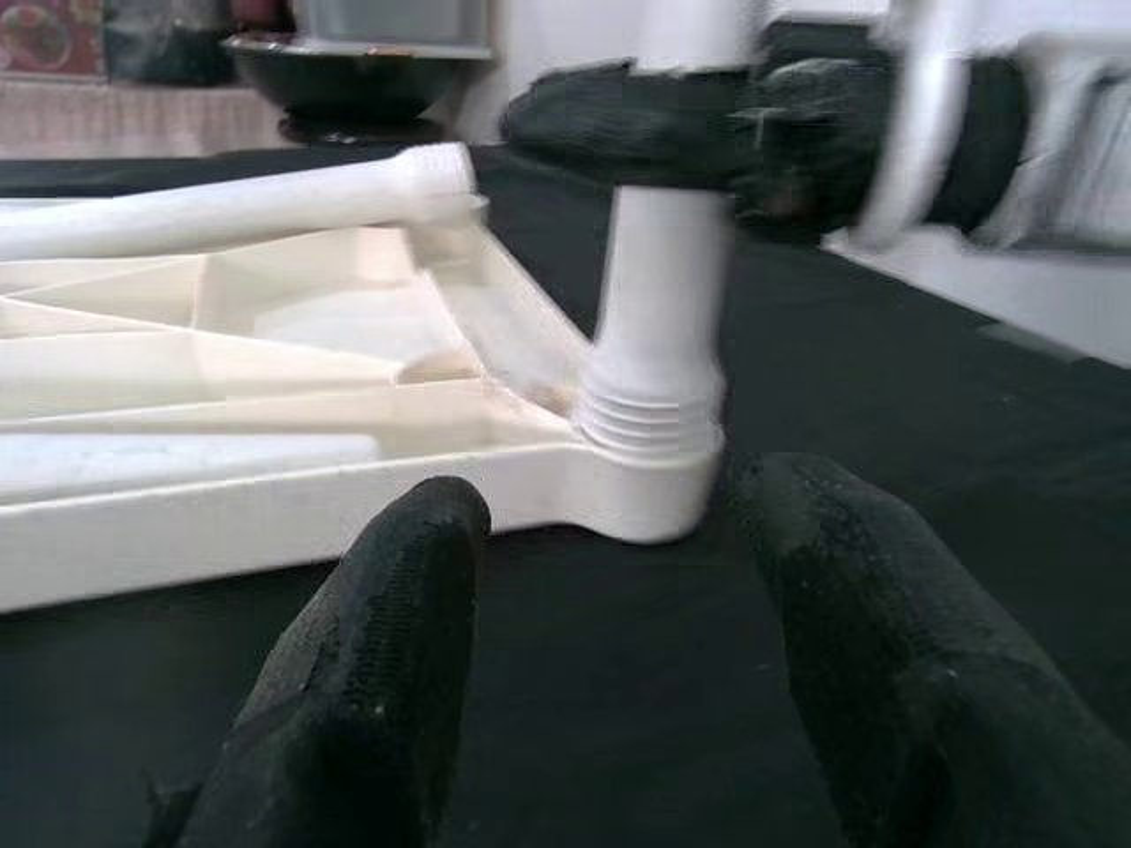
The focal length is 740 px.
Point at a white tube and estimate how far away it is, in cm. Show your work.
Location: (421, 181)
Endpoints: (231, 183), (241, 240)
Apparent size = sqrt((241 - 231)^2 + (240 - 183)^2) = 58 px
Actual size ≈ 3.3 cm
Depth = focal length * actual size / apparent size = 740 * 3.3 / 58 = 42.1 cm
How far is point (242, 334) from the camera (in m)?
0.369
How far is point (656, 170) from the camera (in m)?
0.206
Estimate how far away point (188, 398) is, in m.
0.282
